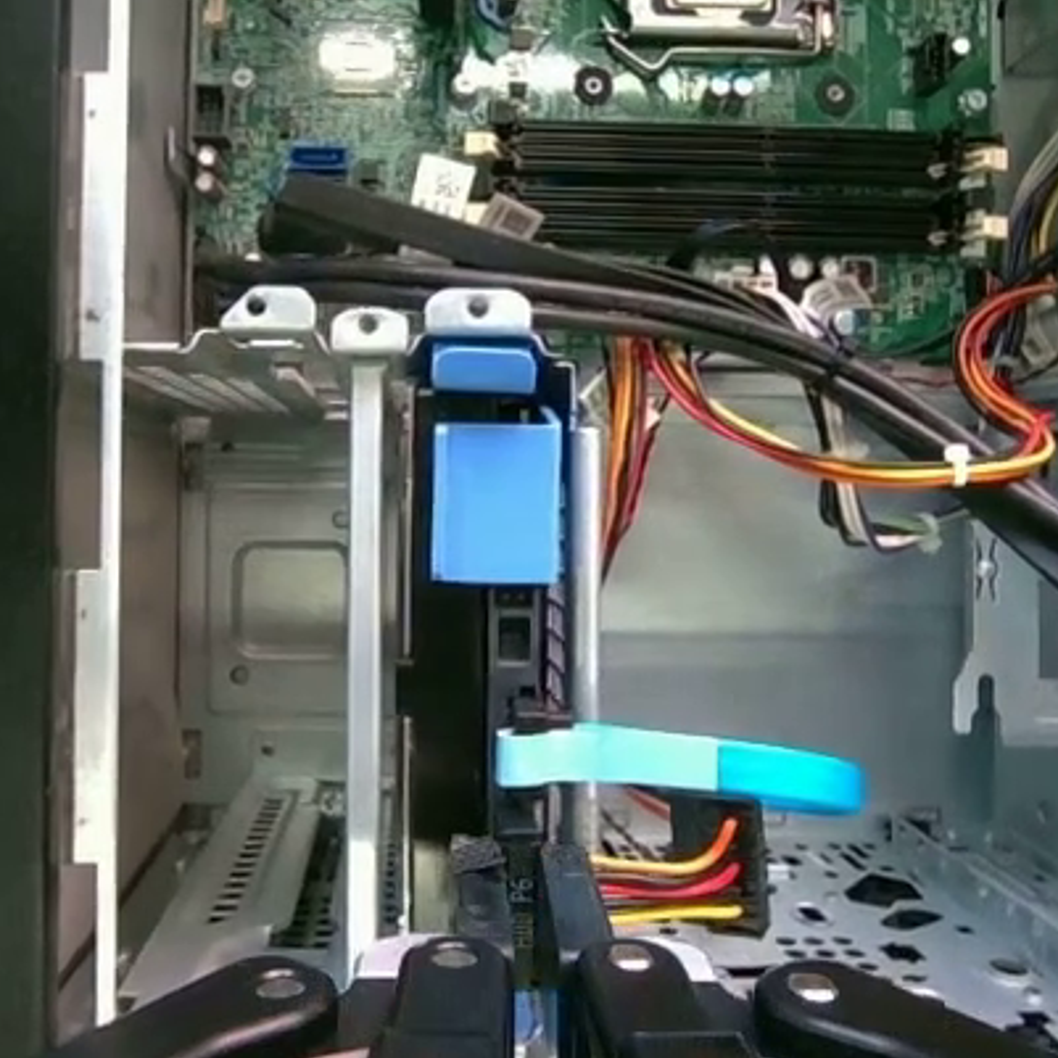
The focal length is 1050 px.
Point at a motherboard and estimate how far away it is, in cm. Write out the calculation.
Position in the image: (703, 51)
Opposite edges: (196, 91), (988, 91)
Apparent size = 988 - 196 = 792 px
Real size ~ 24.3 cm
Distance = focal length * real size / apparent size = 1050 * 24.3 / 792 = 32.2 cm
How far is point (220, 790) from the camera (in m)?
0.318
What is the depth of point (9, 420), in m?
0.151
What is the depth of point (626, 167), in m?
0.310
